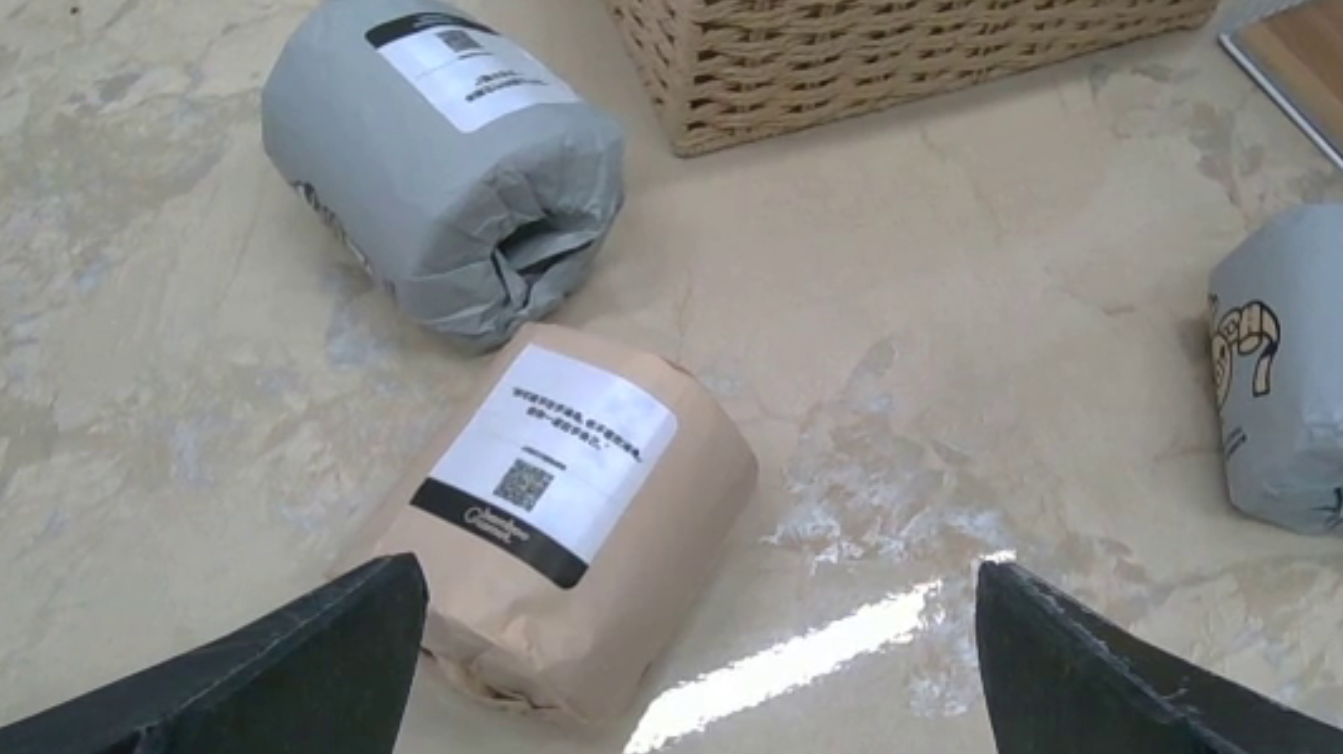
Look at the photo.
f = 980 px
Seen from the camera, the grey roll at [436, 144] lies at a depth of 14.2 inches.
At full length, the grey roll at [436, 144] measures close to 5.8 inches.
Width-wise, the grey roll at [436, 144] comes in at 4.1 inches.
